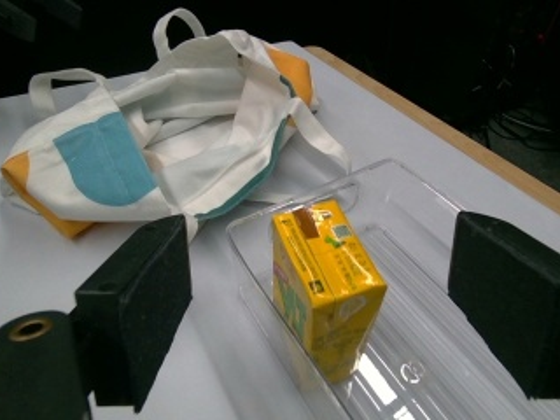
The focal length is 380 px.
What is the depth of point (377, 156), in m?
0.45
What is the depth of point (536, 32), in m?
1.71
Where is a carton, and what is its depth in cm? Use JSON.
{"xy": [324, 280], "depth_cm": 18.5}
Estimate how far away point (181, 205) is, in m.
0.34
